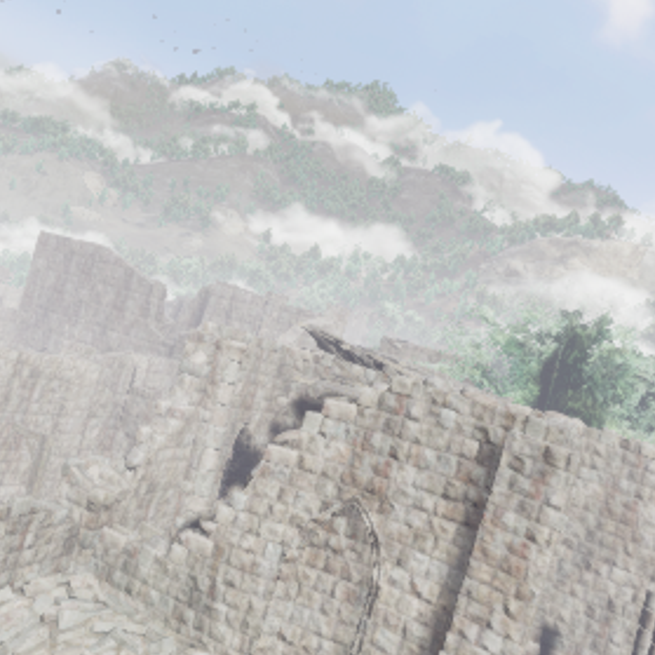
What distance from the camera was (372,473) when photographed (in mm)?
16392

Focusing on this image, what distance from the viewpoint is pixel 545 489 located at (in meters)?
15.0

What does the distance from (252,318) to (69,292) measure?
13485mm

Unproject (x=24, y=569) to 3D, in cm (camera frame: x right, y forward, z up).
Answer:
(-689, 1645, -544)

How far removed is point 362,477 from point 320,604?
2854mm

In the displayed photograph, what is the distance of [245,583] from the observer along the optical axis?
16.9m

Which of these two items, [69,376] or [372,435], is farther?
[69,376]

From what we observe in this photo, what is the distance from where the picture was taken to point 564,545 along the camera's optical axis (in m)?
24.4

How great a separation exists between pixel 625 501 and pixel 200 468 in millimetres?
12590

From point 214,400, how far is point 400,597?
866 centimetres

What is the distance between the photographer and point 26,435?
19780 millimetres

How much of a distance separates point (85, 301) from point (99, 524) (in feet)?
111

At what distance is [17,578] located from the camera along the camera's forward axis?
16.3m

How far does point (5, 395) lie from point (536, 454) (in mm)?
19449

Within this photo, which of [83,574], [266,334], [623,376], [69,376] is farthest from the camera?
[266,334]

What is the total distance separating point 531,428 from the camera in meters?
15.6

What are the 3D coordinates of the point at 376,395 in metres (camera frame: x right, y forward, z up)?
(0.91, 16.47, -1.42)

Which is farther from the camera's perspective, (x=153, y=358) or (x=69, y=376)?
(x=153, y=358)

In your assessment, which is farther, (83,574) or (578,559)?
(578,559)

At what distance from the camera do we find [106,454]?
33.2 m

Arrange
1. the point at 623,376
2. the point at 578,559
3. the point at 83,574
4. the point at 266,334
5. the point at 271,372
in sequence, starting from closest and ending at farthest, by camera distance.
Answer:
the point at 83,574
the point at 578,559
the point at 271,372
the point at 623,376
the point at 266,334

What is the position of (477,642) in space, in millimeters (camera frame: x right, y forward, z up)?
(2624, 15006, -5807)

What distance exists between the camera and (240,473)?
86.9 feet
